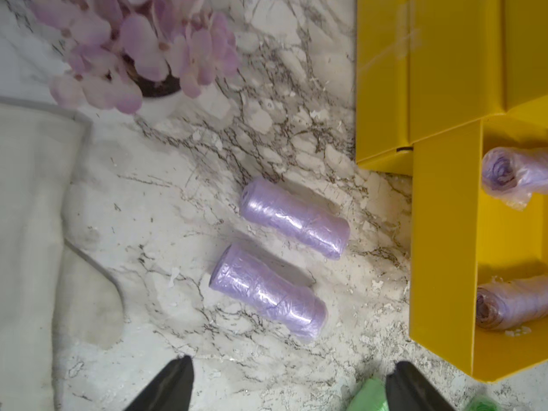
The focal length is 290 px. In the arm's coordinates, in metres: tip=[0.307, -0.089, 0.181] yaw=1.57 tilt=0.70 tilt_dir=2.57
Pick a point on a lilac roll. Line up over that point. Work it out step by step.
Lilac roll: at (244, 278)
Going straight down, the gripper lands at: (205, 291)
Error right in the image: about 0.024 m
Error up in the image: about 0.012 m
Image right, in the arm's axes = (cos(yaw), sin(yaw)) = (cos(1.57), sin(1.57)) = (0.001, 1.000)
Image up, in the arm's axes = (-sin(yaw), cos(yaw)) = (-1.000, 0.001)
Move = error right * image right + error up * image up = 0.024 * (0.001, 1.000) + 0.012 * (-1.000, 0.001) = (-0.012, 0.024) m
New position = tip + move = (0.307, -0.089) + (-0.012, 0.024) = (0.295, -0.065) m
Distance to move = sqrt((-0.012)^2 + 0.024^2) = 0.027 m
Lined up before moving (within 0.02 m)? 0.027 >= 0.02, so no
